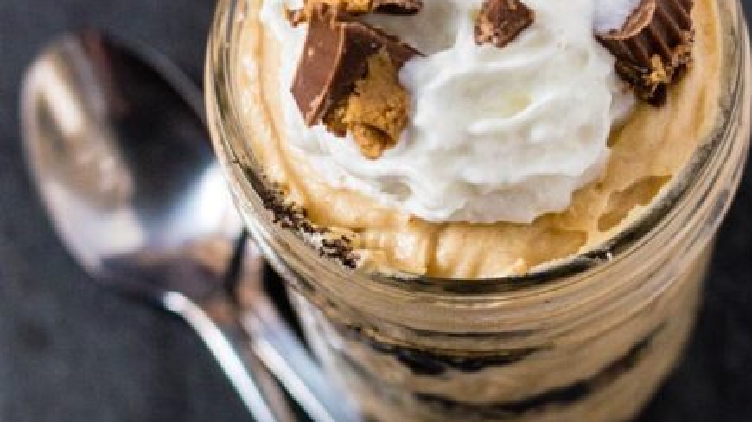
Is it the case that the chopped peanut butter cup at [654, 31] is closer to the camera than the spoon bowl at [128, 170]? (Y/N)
Y
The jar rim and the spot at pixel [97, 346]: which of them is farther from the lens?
the spot at pixel [97, 346]
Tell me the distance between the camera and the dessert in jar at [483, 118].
about 286 mm
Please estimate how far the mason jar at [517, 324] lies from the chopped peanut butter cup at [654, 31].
about 45 mm
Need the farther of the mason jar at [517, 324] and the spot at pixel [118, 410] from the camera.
the spot at pixel [118, 410]
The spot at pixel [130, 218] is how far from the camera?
about 393 mm
